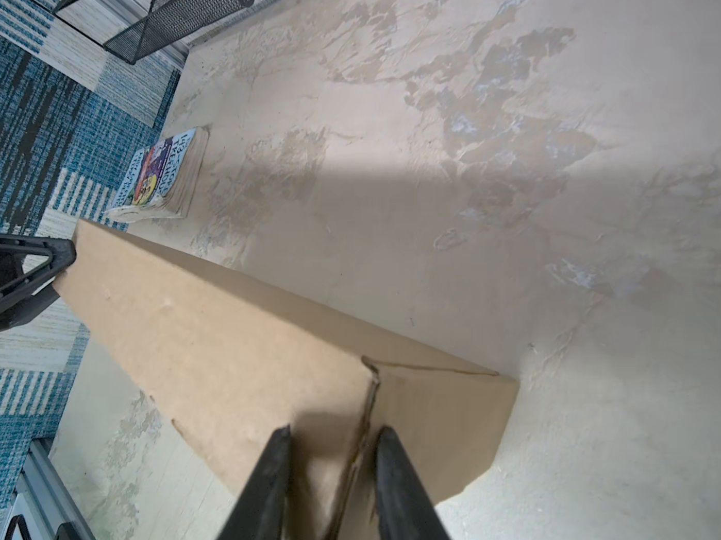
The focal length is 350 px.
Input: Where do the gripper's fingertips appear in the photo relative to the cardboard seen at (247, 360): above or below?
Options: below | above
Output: below
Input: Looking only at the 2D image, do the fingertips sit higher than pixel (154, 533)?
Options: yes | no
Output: yes
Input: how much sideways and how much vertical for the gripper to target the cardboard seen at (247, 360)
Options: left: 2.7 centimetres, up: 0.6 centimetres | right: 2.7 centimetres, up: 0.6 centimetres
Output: left: 2.7 centimetres, up: 0.6 centimetres
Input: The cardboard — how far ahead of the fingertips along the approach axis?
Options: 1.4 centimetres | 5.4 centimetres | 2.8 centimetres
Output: 2.8 centimetres
